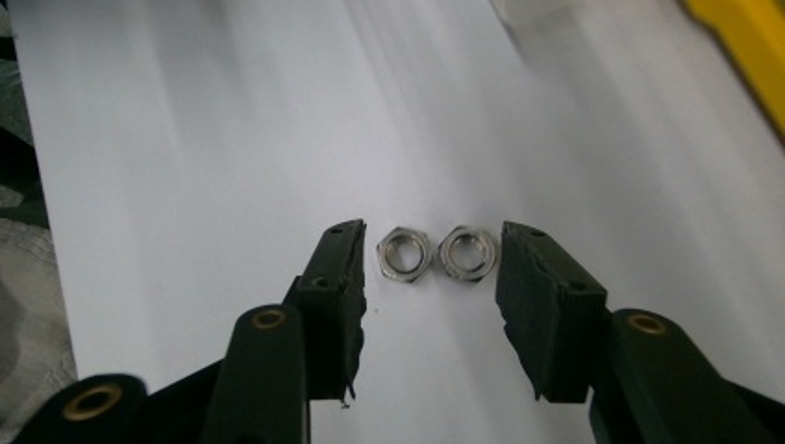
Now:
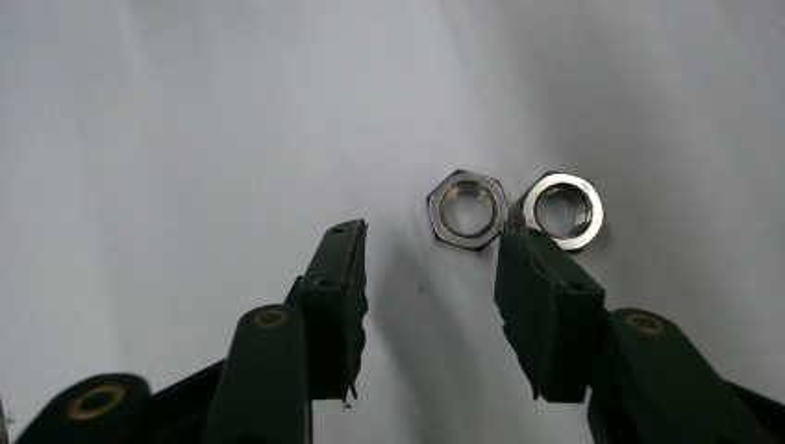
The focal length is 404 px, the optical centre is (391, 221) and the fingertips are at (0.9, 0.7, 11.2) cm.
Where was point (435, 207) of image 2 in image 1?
[382, 252]
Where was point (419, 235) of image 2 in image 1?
[374, 271]
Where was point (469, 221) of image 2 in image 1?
[407, 261]
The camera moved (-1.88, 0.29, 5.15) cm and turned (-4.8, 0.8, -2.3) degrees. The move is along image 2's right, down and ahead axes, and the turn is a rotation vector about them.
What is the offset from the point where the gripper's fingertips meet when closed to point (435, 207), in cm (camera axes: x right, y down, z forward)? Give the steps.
In image 1: (382, 252)
Lens distortion: small
With the camera's turn undone = (382, 252) rotated by (4.8, -0.8, 2.3) degrees = (376, 218)
Shift in x = 376 - 435 = -59 px
Pixels from centre = 376 - 391 = -15 px
Depth = (focal length · move right - pixels from centre · move ahead) / shift = (404 · (-1.88) - (-15) · 5.15) / (-59) = (-759.52 - (-77.25)) / (-59) = -682.27 / (-59) = 11.6 cm
Right of the camera = (x - centre x) · depth / focal length = (435 - 391) · 11.6 / 404 = 1.3 cm
Down from the camera = (y - centre y) · depth / focal length = (207 - 221) · 11.6 / 404 = -0.4 cm
Offset = (right, down, depth) - fingertips = (1.3, -0.4, 11.6) - (0.9, 0.7, 11.2) = (0.4, -1.1, 0.4) cm
Would the fingertips close on that exact spot? maybe
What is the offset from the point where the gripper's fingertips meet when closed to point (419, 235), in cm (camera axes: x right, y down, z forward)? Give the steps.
In image 1: (374, 271)
Lens distortion: small
With the camera's turn undone = (374, 271) rotated by (4.8, -0.8, 2.3) degrees = (367, 236)
Shift in x = 367 - 419 = -52 px
Pixels from centre = 367 - 391 = -24 px
Depth = (focal length · move right - pixels from centre · move ahead) / shift = (404 · (-1.88) - (-24) · 5.15) / (-52) = (-759.52 - (-123.6)) / (-52) = -635.92 / (-52) = 12.2 cm
Right of the camera = (x - centre x) · depth / focal length = (419 - 391) · 12.2 / 404 = 0.8 cm
Down from the camera = (y - centre y) · depth / focal length = (235 - 221) · 12.2 / 404 = 0.4 cm
Offset = (right, down, depth) - fingertips = (0.8, 0.4, 12.2) - (0.9, 0.7, 11.2) = (-0.1, -0.3, 1.0) cm
Would the fingertips close on that exact spot? maybe
